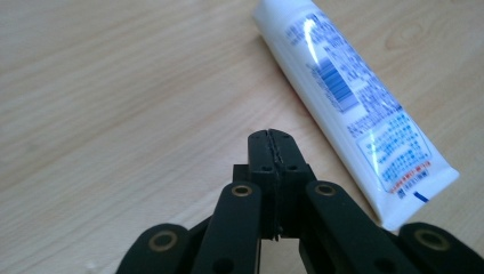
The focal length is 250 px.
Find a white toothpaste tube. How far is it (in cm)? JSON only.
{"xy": [401, 170], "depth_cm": 14.1}
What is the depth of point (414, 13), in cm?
21.3
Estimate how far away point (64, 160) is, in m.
0.138
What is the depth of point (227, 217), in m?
0.061
